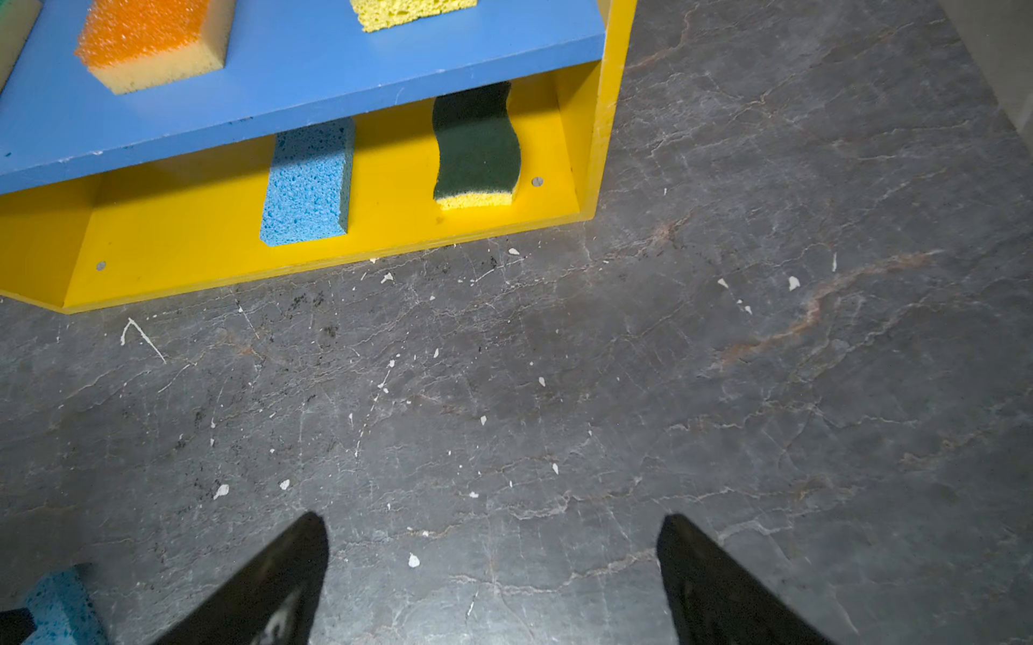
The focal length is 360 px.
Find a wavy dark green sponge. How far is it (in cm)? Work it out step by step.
Pixel: (474, 151)
Opposite edges: (438, 145), (519, 143)
Apparent size = √((519 - 438)² + (145 - 143)²) = 81 px
True size ≈ 6.8 cm
Depth = focal length · true size / apparent size = 360 · 6.8 / 81 = 30.2 cm
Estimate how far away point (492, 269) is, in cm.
30.3
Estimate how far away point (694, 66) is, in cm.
33.9
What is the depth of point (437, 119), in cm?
31.8
